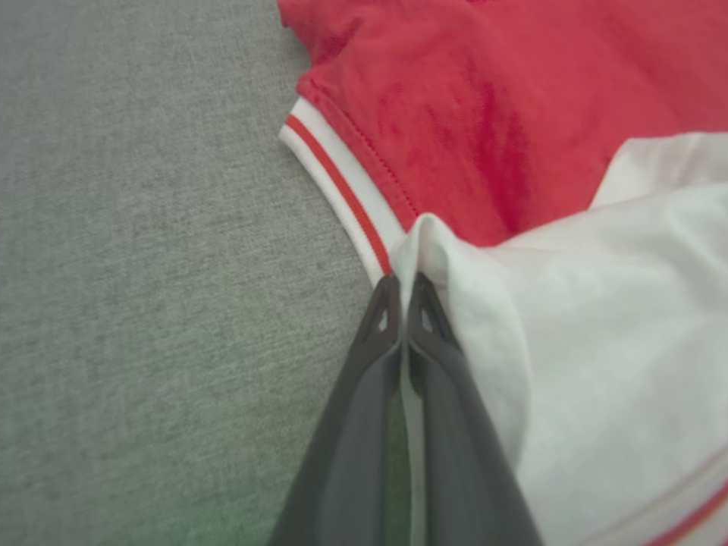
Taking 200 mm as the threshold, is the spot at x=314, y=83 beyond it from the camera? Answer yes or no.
No

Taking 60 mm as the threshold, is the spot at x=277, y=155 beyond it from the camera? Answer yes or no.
Yes

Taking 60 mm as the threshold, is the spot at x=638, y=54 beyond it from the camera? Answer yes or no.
Yes

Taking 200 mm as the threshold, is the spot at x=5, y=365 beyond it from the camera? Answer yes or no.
No

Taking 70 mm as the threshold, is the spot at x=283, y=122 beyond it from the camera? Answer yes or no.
Yes

